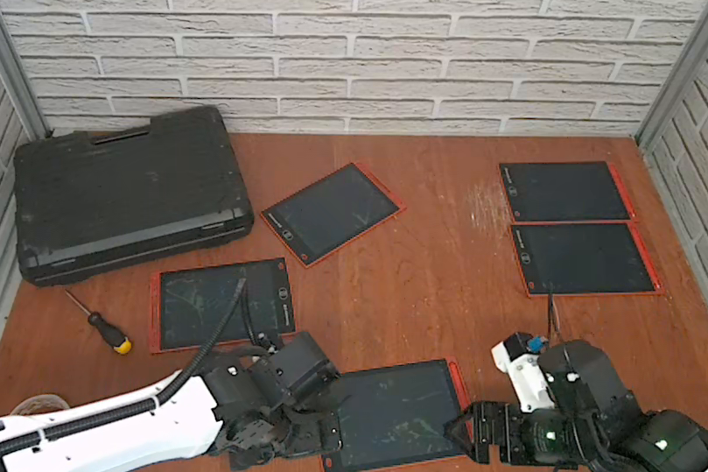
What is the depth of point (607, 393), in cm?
61.6
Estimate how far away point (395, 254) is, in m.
1.069
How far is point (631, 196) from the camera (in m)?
1.145
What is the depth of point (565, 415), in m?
0.643
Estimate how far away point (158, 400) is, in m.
0.521
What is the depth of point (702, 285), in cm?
109.5
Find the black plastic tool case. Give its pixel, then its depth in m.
(163, 189), 1.057 m
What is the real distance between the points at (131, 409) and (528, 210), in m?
0.818
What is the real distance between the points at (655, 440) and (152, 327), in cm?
68.2
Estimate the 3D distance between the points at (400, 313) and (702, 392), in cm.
44.6
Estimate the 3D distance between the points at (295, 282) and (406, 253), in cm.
19.8
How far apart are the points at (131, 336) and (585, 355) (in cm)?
63.8
